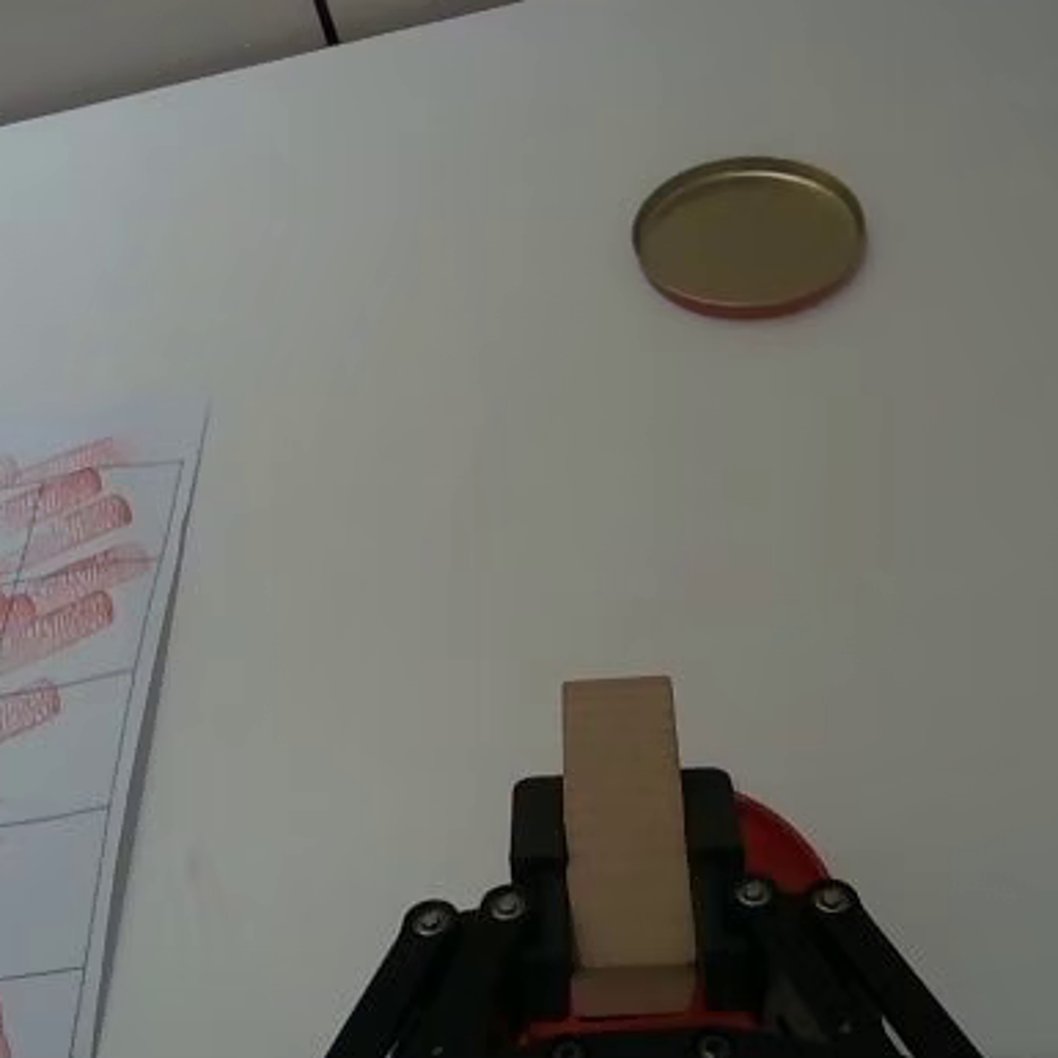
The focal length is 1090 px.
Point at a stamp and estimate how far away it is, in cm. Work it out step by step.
Position in the image: (625, 836)
Edge pixels: (566, 851), (684, 846)
Size in the image = sqrt((684 - 566)**2 + (851 - 846)**2) = 118 px
True size ~ 1.7 cm
Distance from the camera = focal length * true size / size in the image = 1090 * 1.7 / 118 = 15.7 cm
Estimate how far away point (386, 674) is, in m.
0.244
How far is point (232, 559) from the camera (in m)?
0.266
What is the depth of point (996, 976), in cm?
19.3
